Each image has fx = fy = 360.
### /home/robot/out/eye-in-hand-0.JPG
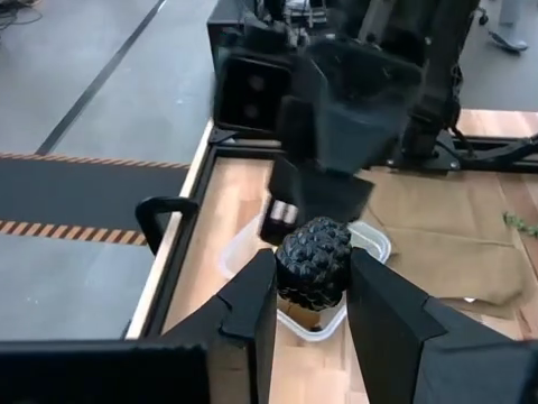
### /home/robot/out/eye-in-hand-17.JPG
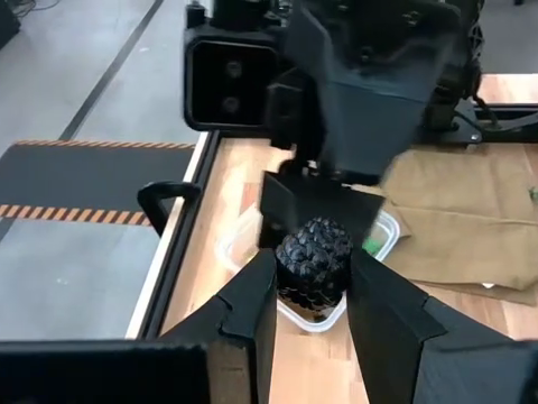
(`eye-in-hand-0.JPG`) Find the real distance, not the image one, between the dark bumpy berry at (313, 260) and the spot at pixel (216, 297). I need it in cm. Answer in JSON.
{"estimate_cm": 3.7}
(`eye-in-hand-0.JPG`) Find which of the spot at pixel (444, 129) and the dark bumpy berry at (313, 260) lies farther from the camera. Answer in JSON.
{"estimate": "spot at pixel (444, 129)"}
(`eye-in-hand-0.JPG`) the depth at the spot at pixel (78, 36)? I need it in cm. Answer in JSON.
{"estimate_cm": 308.0}
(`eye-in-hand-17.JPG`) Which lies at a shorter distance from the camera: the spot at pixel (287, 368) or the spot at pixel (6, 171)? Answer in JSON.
{"estimate": "spot at pixel (287, 368)"}
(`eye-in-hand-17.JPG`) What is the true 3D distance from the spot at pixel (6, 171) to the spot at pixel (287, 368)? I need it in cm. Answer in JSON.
{"estimate_cm": 218.9}
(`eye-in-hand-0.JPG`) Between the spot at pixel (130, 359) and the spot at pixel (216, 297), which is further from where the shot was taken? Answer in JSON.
{"estimate": "spot at pixel (216, 297)"}
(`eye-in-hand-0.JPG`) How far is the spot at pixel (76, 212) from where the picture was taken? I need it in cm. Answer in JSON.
{"estimate_cm": 176.0}
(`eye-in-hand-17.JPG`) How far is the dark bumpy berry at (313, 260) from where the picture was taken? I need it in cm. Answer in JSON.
{"estimate_cm": 10.2}
